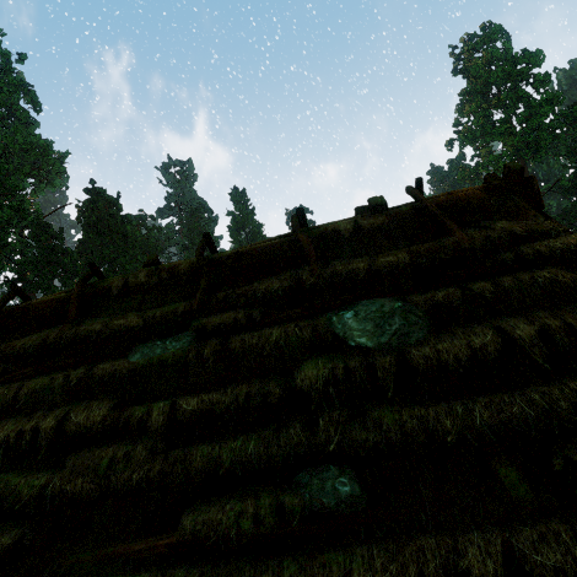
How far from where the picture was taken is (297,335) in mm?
4574

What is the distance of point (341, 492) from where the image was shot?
114 inches

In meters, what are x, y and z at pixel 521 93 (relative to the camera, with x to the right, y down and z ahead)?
(35.01, -29.02, 65.19)

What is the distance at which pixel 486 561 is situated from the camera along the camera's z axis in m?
2.34

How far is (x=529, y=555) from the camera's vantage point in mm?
2321

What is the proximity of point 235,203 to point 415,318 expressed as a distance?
6897cm

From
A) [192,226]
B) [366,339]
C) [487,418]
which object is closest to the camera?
[487,418]

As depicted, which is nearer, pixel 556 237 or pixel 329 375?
pixel 329 375

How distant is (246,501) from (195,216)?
218 feet

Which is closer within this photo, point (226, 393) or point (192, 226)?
point (226, 393)

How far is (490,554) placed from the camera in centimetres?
236

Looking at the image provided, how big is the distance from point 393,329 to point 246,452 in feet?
6.38

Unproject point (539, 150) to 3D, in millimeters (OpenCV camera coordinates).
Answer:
(37186, -20144, 63400)

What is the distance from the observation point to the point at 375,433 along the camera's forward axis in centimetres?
332

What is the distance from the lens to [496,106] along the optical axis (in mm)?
71535

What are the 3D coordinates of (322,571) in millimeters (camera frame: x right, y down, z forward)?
(225, 1890, 2460)

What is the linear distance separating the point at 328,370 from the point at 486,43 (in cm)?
8501

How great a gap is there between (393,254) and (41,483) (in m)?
4.94

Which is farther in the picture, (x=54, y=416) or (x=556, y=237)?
(x=556, y=237)

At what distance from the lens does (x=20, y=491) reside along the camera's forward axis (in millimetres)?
3542

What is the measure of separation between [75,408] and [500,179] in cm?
707

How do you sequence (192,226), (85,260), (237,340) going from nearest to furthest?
(237,340)
(85,260)
(192,226)

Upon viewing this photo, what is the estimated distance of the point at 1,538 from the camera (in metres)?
3.12
